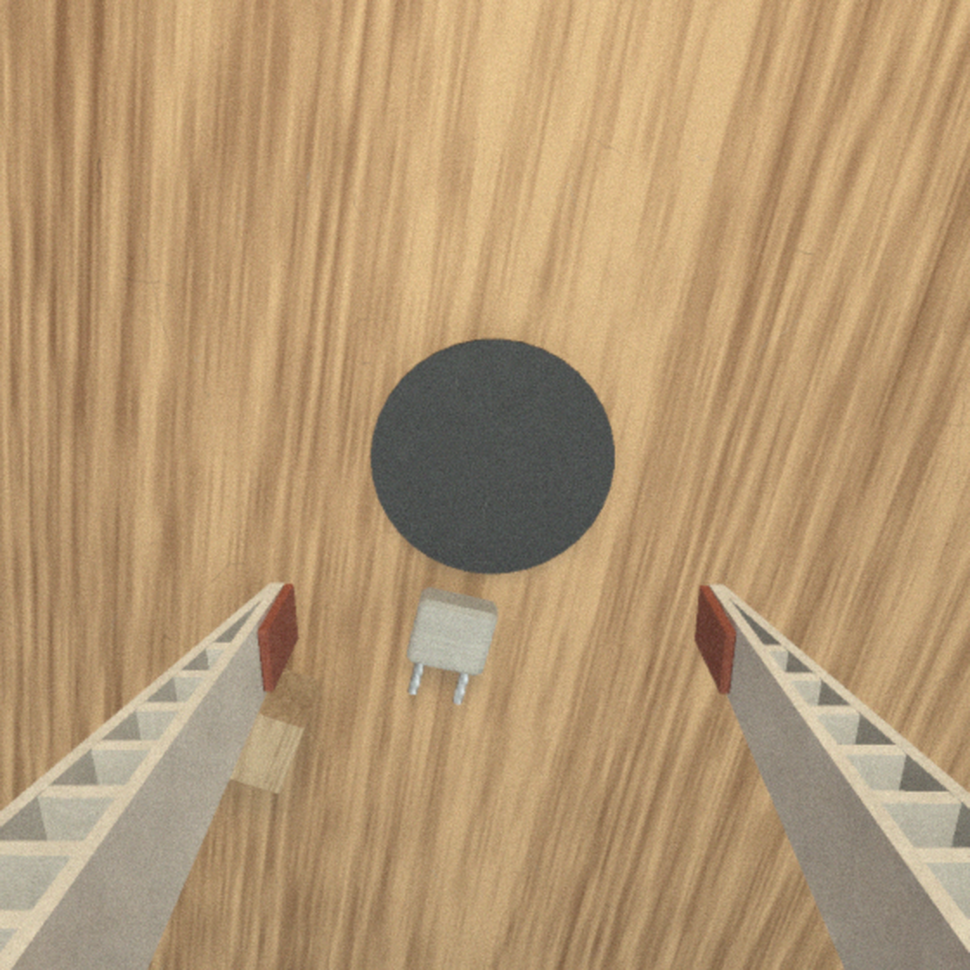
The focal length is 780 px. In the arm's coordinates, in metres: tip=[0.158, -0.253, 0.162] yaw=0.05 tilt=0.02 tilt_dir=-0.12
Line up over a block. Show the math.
Block: pixel (276, 733)
Spot straight below the gripper: (487, 408)
Error right in the image: about -0.081 m
Error up in the image: about -0.120 m
Image right, in the arm's axes = (cos(yaw), sin(yaw)) = (cos(0.05), sin(0.05)) = (0.999, 0.050)
Image up, in the arm's axes = (-sin(yaw), cos(yaw)) = (-0.050, 0.999)
Move = error right * image right + error up * image up = -0.081 * (0.999, 0.050) + (-0.120) * (-0.050, 0.999) = (-0.075, -0.124) m
New position = tip + move = (0.158, -0.253) + (-0.075, -0.124) = (0.083, -0.377) m
Distance to move = sqrt((-0.075)^2 + (-0.124)^2) = 0.145 m
Already lined up (within 0.02 m)? 0.145 >= 0.02, so no
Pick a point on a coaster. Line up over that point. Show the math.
Coaster: pixel (492, 456)
Spot straight below the gripper: (487, 408)
Error right in the image: about 0.002 m
Error up in the image: about -0.019 m
Image right, in the arm's axes = (cos(yaw), sin(yaw)) = (cos(0.05), sin(0.05)) = (0.999, 0.050)
Image up, in the arm's axes = (-sin(yaw), cos(yaw)) = (-0.050, 0.999)
Move = error right * image right + error up * image up = 0.002 * (0.999, 0.050) + (-0.019) * (-0.050, 0.999) = (0.003, -0.019) m
New position = tip + move = (0.158, -0.253) + (0.003, -0.019) = (0.161, -0.272) m
Distance to move = sqrt(0.003^2 + (-0.019)^2) = 0.019 m
Already lined up (within 0.02 m)? 0.019 < 0.02, so yes
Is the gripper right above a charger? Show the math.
Charger: pixel (451, 636)
Spot straight below the gripper: (487, 408)
Error right in the image: about -0.014 m
Error up in the image: about -0.089 m
Image right, in the arm's axes = (cos(yaw), sin(yaw)) = (cos(0.05), sin(0.05)) = (0.999, 0.050)
Image up, in the arm's axes = (-sin(yaw), cos(yaw)) = (-0.050, 0.999)
Move = error right * image right + error up * image up = -0.014 * (0.999, 0.050) + (-0.089) * (-0.050, 0.999) = (-0.010, -0.090) m
New position = tip + move = (0.158, -0.253) + (-0.010, -0.090) = (0.148, -0.343) m
Distance to move = sqrt((-0.010)^2 + (-0.090)^2) = 0.091 m
Lined up (within 0.02 m)? 0.091 >= 0.02, so no
